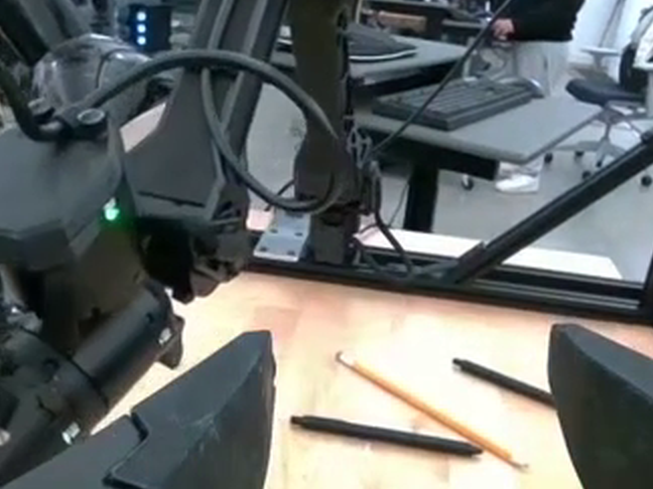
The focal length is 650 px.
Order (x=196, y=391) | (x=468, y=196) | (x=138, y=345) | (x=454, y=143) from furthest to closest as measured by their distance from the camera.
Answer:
(x=468, y=196) → (x=454, y=143) → (x=138, y=345) → (x=196, y=391)

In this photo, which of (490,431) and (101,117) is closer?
(101,117)

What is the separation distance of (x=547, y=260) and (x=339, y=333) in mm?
338

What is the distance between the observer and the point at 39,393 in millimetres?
262

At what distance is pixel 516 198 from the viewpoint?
328.0cm

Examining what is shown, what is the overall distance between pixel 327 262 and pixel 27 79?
0.360 m

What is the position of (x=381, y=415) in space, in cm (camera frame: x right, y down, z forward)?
(4.5, 13.7, 52.2)

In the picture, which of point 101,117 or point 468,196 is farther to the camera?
point 468,196

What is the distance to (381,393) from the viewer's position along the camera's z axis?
54.7cm

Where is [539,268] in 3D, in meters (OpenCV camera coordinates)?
(0.248, 0.028, 0.754)

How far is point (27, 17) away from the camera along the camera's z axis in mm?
470

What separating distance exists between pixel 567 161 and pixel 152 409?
13.259 feet

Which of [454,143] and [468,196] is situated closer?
[454,143]

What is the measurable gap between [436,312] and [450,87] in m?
0.788

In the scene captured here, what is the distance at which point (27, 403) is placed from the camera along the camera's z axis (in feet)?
0.849

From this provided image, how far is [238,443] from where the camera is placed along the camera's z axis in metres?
0.084

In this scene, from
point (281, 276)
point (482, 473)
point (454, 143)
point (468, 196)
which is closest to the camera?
point (482, 473)

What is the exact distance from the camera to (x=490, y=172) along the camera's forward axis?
3.558 feet

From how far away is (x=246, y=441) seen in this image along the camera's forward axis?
0.087m

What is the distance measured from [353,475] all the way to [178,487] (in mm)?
420

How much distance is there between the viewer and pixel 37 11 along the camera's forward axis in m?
0.471

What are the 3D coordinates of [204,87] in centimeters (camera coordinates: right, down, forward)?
(-6.7, -8.6, 35.9)

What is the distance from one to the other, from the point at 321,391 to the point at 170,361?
0.693 ft
